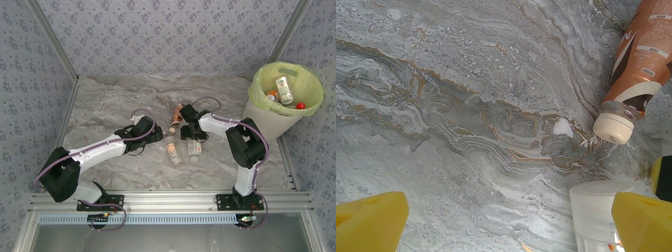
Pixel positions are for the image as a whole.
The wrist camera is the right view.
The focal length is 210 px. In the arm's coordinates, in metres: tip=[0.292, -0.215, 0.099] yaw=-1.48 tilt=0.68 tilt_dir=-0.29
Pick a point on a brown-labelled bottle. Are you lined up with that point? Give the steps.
Brown-labelled bottle: at (642, 52)
Going straight down, the gripper lands at: (481, 184)
Offset right in the image ~ 0.133 m
Offset up in the image ~ 0.113 m
Image right, in the arm's axes = (cos(yaw), sin(yaw)) = (cos(-1.48), sin(-1.48)) = (0.091, -0.996)
Image up, in the arm's axes = (-sin(yaw), cos(yaw)) = (0.996, 0.091)
Move = offset right * image right + offset up * image up = 0.133 * (0.091, -0.996) + 0.113 * (0.996, 0.091) = (0.125, -0.122) m
Target = tip + move = (0.292, -0.215) + (0.125, -0.122) = (0.417, -0.337) m
Distance to move = sqrt(0.125**2 + (-0.122)**2) = 0.175 m
Lined up (within 0.02 m)? 0.175 >= 0.02, so no
